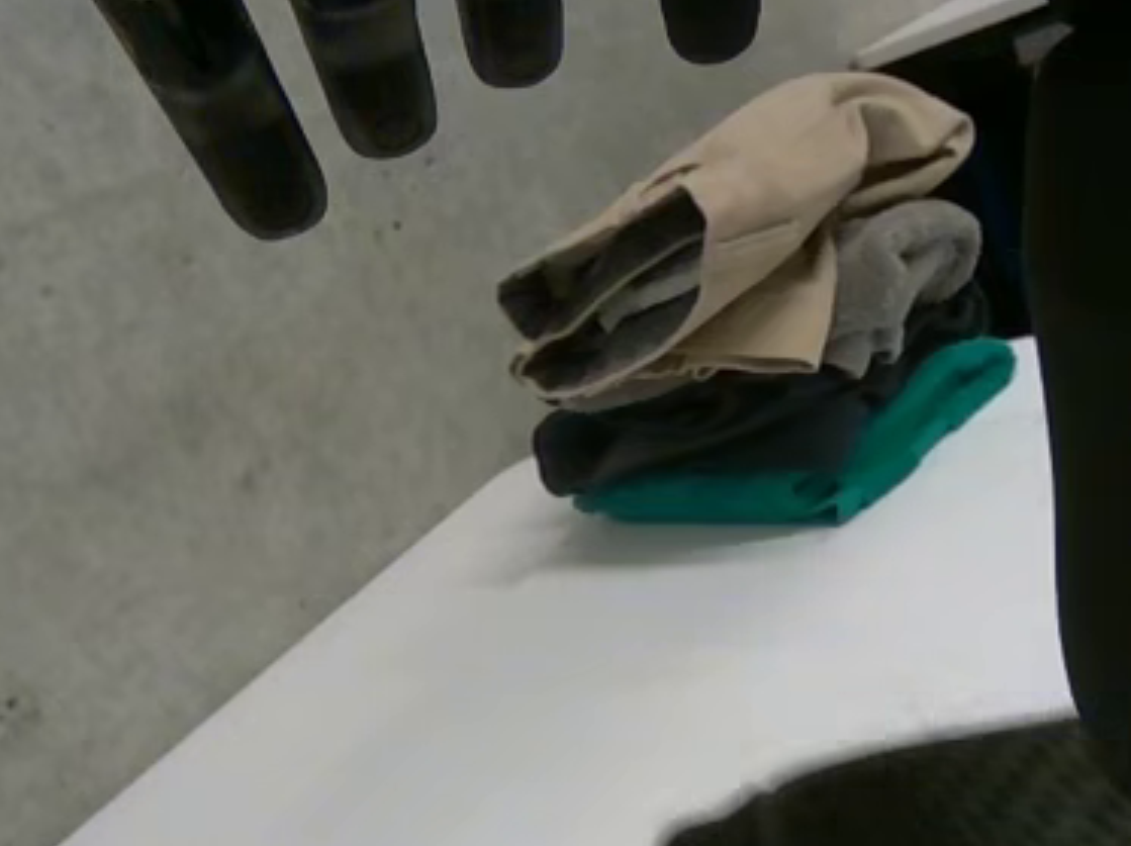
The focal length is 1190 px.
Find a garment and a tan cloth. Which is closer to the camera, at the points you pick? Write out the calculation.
Garment: pixel (729, 423), depth ≈ 60.8 cm
Tan cloth: pixel (744, 207), depth ≈ 52.4 cm
Compare the depths: 52.4 < 60.8
Answer: tan cloth
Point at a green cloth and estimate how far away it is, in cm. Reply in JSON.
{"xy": [965, 374], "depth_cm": 68.5}
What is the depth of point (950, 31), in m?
1.688
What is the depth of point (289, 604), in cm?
79.3
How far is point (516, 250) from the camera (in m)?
1.038
